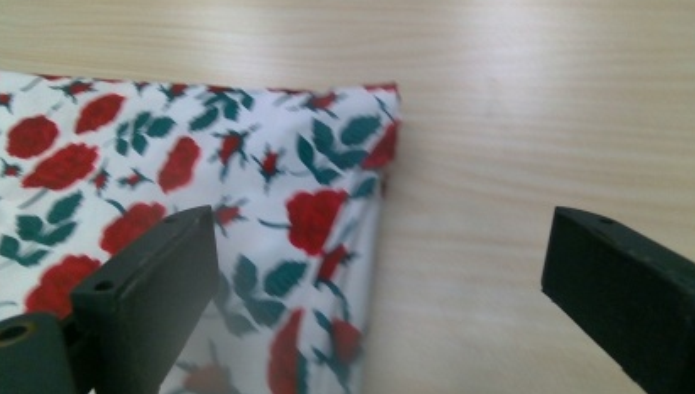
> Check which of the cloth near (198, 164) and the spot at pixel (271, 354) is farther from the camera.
When the cloth near (198, 164) and the spot at pixel (271, 354) are compared by camera distance, the farther is the cloth near (198, 164).
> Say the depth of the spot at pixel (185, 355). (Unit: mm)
The spot at pixel (185, 355) appears at a camera distance of 139 millimeters.
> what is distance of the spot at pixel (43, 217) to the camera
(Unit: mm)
The estimated depth of the spot at pixel (43, 217) from the camera is 184 millimeters.
